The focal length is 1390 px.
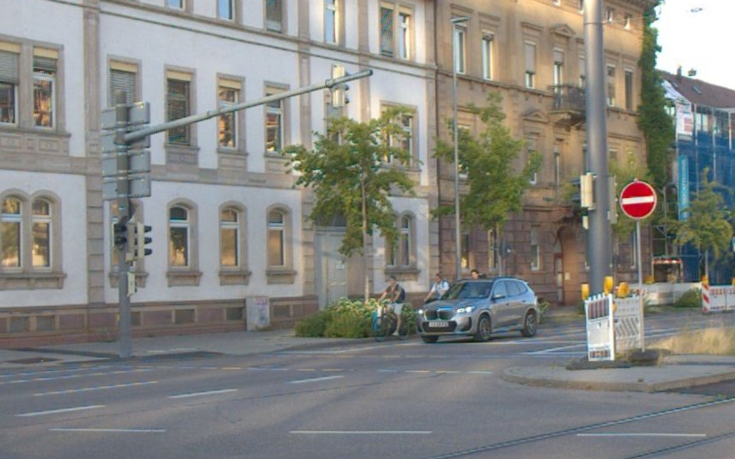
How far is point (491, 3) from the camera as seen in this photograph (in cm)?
5852

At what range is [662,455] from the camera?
11.6m

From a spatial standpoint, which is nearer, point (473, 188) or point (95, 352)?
point (95, 352)

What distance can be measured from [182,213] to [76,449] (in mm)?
29028

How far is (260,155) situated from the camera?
148ft

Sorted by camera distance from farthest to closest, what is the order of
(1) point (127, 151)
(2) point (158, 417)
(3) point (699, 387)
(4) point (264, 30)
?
1. (4) point (264, 30)
2. (1) point (127, 151)
3. (3) point (699, 387)
4. (2) point (158, 417)

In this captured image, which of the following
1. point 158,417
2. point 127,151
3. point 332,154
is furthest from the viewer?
point 332,154

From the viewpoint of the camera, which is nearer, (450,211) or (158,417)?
(158,417)

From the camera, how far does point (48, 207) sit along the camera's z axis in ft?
123

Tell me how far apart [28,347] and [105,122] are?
20.1 feet

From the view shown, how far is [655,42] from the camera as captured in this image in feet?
236

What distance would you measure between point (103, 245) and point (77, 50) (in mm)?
5183

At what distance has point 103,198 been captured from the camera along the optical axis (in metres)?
38.6

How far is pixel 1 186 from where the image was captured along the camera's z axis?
35812 mm

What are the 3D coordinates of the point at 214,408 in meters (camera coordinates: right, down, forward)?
(-1.93, 2.15, 17.42)

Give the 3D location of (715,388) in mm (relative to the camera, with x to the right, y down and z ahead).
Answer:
(4448, 1949, 17876)

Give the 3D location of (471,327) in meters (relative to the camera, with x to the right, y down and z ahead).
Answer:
(2.72, 2.46, 36.39)

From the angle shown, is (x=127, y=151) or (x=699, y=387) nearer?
(x=699, y=387)

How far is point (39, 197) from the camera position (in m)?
36.8

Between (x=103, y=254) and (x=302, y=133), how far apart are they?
10602mm

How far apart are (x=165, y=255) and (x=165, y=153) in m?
2.89

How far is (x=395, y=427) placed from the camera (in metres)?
14.4

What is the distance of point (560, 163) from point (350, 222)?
21.9 meters
